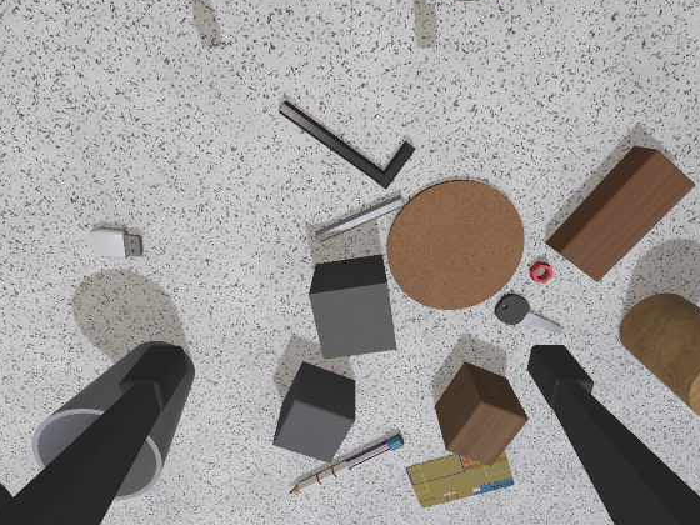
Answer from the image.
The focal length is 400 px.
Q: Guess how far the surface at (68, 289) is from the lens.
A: About 279 mm
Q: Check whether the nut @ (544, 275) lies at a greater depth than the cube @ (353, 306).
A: Yes
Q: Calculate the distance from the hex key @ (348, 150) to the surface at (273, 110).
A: About 49 mm
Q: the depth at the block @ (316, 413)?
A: About 263 mm
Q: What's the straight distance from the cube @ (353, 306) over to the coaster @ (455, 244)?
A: About 82 mm
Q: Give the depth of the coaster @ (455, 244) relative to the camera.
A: About 259 mm
